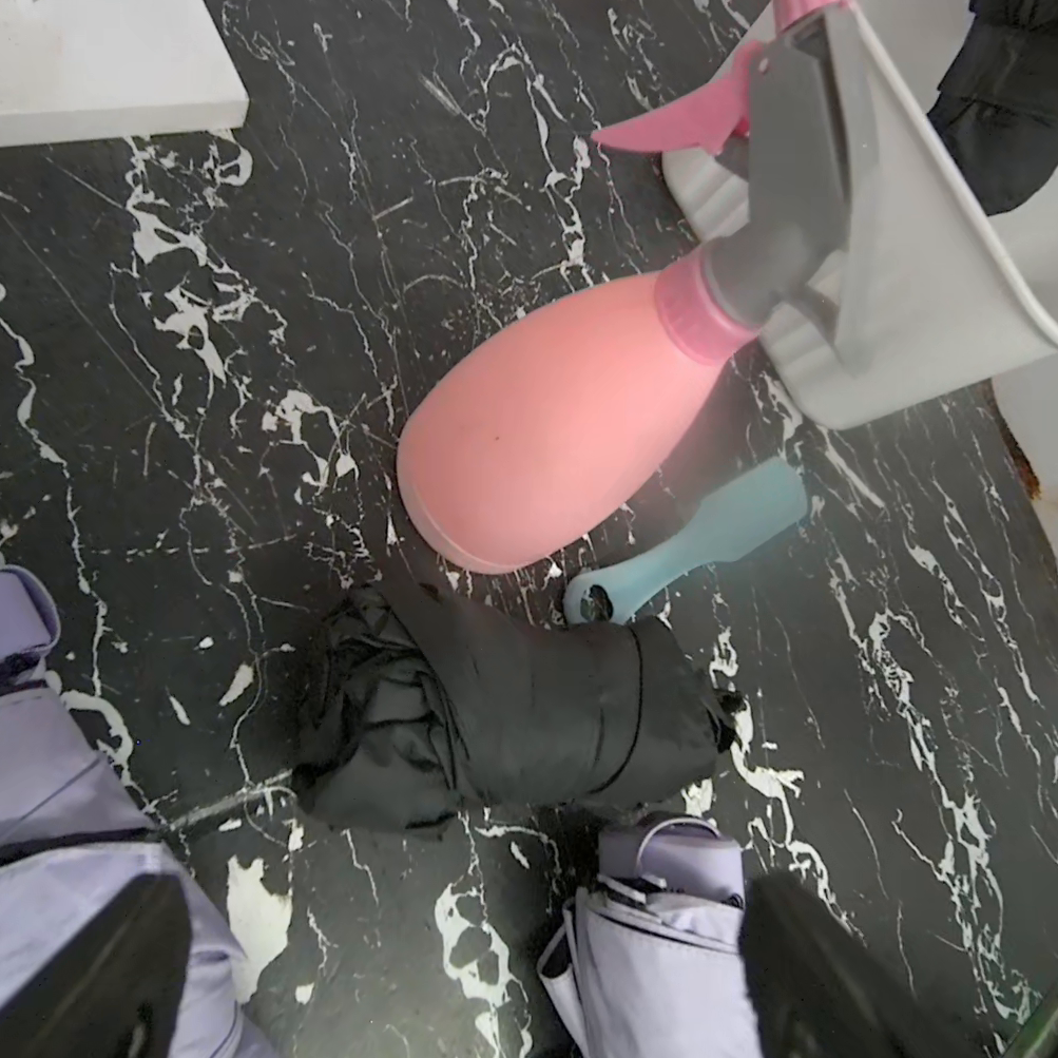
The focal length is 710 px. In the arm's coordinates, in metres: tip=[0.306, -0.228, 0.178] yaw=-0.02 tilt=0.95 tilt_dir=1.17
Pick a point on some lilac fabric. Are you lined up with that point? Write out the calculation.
Lilac fabric: at (642, 967)
Where the gripper would land if it went straight down: (233, 860)
Gap right in the image: about 0.126 m
Gap up in the image: about -0.030 m
Image right, in the arm's axes = (cos(yaw), sin(yaw)) = (cos(-0.02), sin(-0.02)) = (1.000, -0.020)
Image up, in the arm's axes = (-sin(yaw), cos(yaw)) = (0.020, 1.000)
Move = gap right * image right + gap up * image up = 0.126 * (1.000, -0.020) + (-0.030) * (0.020, 1.000) = (0.125, -0.033) m
Target = tip + move = (0.306, -0.228) + (0.125, -0.033) = (0.431, -0.261) m
Length of the move = sqrt(0.125^2 + (-0.033)^2) = 0.129 m
Lined up (within 0.02 m)? 0.129 >= 0.02, so no
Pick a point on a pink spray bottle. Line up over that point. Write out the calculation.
Pink spray bottle: at (551, 423)
Where the gripper would land if it went straight down: (233, 860)
Gap right in the image: about 0.066 m
Gap up in the image: about 0.121 m
Image right, in the arm's axes = (cos(yaw), sin(yaw)) = (cos(-0.02), sin(-0.02)) = (1.000, -0.020)
Image up, in the arm's axes = (-sin(yaw), cos(yaw)) = (0.020, 1.000)
Move = gap right * image right + gap up * image up = 0.066 * (1.000, -0.020) + 0.121 * (0.020, 1.000) = (0.068, 0.120) m
Target = tip + move = (0.306, -0.228) + (0.068, 0.120) = (0.374, -0.108) m
Length of the move = sqrt(0.068^2 + 0.120^2) = 0.138 m
Lined up before moving (within 0.02 m)? 0.138 >= 0.02, so no
